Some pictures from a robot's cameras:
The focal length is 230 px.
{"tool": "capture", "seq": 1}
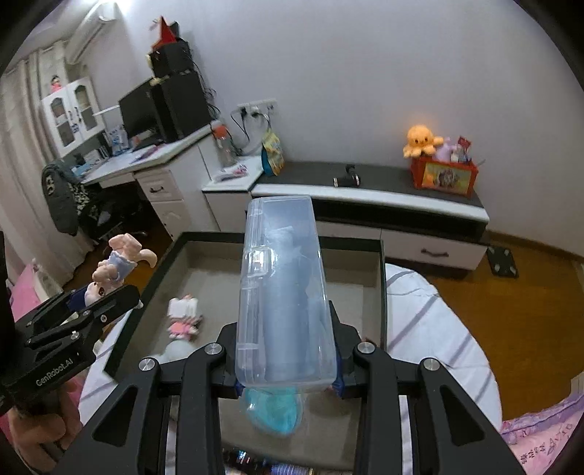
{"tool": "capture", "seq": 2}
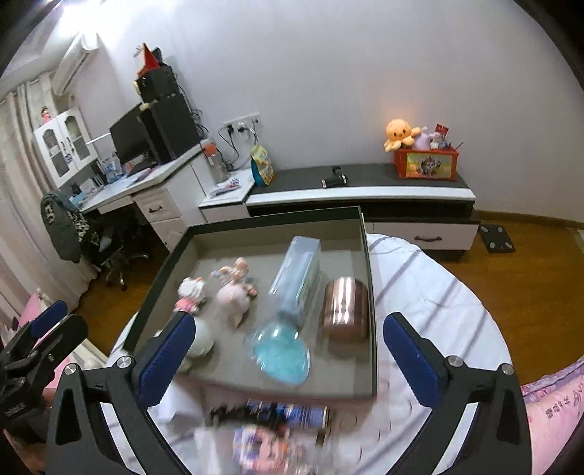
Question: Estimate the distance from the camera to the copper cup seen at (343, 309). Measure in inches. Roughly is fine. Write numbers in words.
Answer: eight inches

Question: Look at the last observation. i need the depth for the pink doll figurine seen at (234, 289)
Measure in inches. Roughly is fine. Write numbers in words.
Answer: ten inches

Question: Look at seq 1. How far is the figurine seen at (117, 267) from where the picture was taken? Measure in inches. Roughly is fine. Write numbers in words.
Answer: five inches

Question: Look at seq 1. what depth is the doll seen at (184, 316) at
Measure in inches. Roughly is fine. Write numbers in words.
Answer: nine inches

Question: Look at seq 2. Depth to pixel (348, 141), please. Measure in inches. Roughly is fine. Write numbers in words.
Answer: forty-four inches

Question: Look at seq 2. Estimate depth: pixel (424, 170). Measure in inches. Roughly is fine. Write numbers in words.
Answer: thirty-six inches

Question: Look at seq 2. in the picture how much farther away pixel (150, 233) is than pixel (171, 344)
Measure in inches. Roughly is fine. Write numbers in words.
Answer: seventy-nine inches

